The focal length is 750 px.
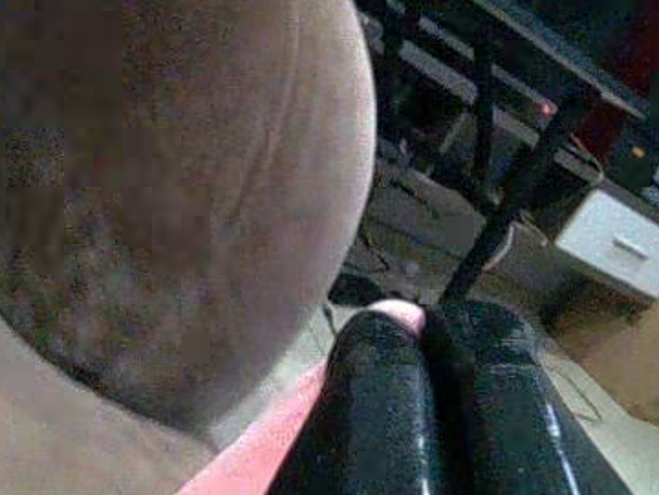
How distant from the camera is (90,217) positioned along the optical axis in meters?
0.402

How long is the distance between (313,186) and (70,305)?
14.7cm

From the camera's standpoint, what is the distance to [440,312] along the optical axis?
0.090 m

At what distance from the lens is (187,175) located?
39.8cm

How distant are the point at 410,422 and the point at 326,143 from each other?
0.358m

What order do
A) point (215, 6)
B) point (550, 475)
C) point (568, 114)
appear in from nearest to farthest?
point (550, 475), point (215, 6), point (568, 114)

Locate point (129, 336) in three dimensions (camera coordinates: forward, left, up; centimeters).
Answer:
(41.5, 11.0, -4.9)

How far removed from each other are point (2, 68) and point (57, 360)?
0.155 m

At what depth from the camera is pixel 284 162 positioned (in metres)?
0.410

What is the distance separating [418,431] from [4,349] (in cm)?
36.9

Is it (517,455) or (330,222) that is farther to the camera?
(330,222)

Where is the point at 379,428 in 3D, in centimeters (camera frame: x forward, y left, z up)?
(6.5, -0.4, -1.6)

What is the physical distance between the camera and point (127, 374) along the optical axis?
1.379 feet

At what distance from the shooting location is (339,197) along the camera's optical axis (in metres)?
0.426

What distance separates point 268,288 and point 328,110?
10.3 centimetres

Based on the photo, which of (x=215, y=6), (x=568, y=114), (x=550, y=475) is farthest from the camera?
(x=568, y=114)

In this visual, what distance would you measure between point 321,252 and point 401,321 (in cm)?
33.6

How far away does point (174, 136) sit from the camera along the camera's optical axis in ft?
1.293

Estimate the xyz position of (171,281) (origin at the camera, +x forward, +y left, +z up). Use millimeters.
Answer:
(409, 85, -19)

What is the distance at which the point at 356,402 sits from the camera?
0.069 m

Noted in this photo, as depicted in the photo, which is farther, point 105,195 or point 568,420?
point 105,195

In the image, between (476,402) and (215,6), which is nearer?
(476,402)

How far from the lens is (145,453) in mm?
375
